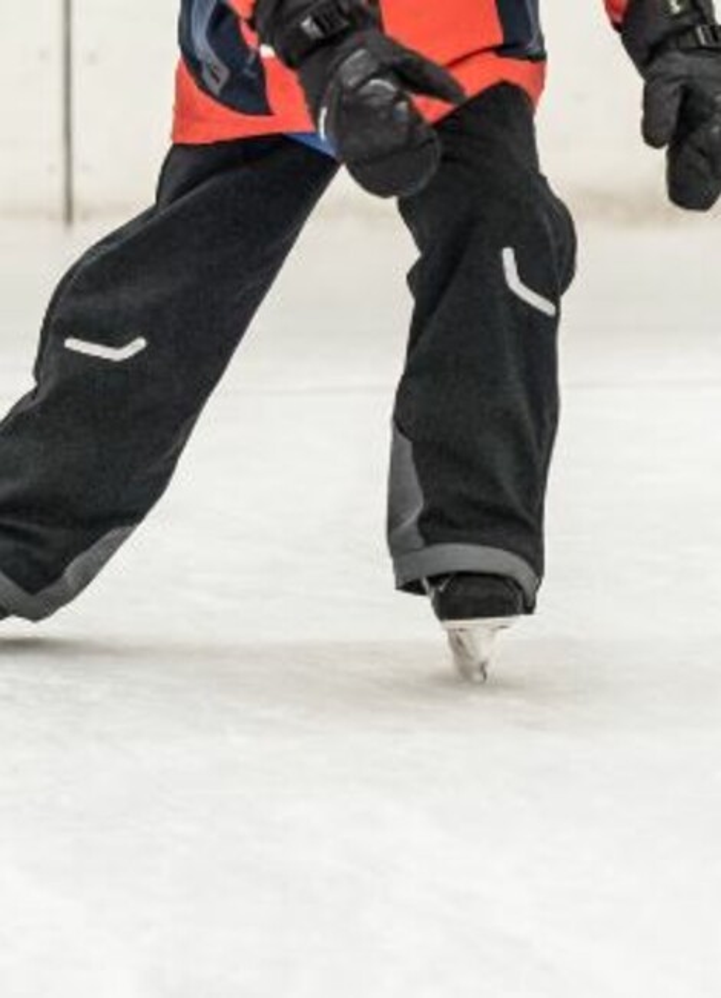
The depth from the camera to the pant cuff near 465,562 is 15 feet.
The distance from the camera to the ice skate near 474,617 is 15 feet.
